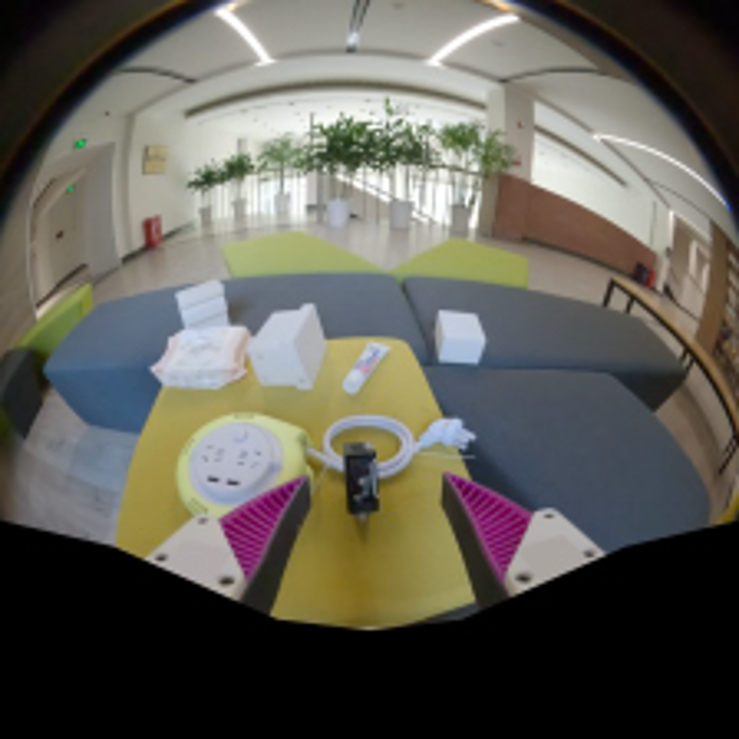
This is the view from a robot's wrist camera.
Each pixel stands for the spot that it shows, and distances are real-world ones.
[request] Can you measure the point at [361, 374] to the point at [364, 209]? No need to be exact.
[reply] 16ft.
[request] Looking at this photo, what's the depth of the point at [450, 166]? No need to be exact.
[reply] 11ft.
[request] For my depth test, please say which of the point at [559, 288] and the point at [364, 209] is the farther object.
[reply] The point at [364, 209].
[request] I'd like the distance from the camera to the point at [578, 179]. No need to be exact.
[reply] 14ft.
